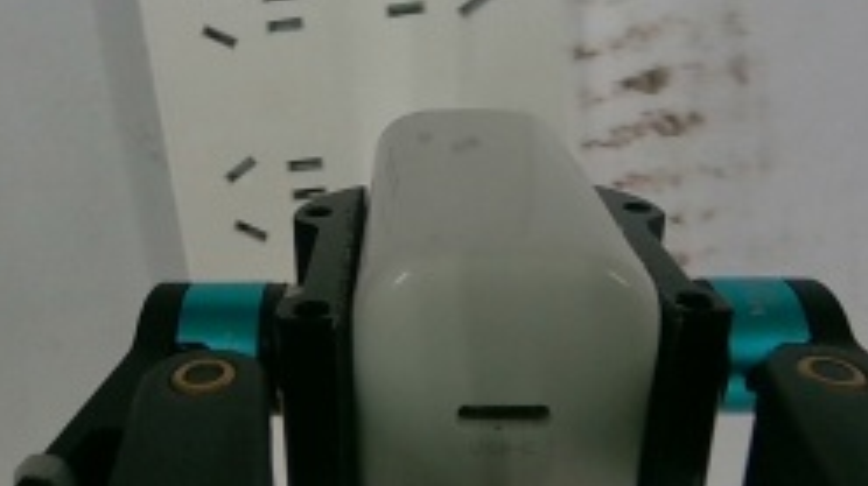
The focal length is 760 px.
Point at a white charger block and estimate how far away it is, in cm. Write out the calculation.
Position in the image: (502, 365)
Edges: (355, 367), (656, 367)
Apparent size = 656 - 355 = 301 px
Actual size ≈ 2.9 cm
Depth = focal length × actual size / apparent size = 760 × 2.9 / 301 = 7.3 cm
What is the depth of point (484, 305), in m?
0.070
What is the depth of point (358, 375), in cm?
7.6
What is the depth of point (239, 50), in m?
0.160
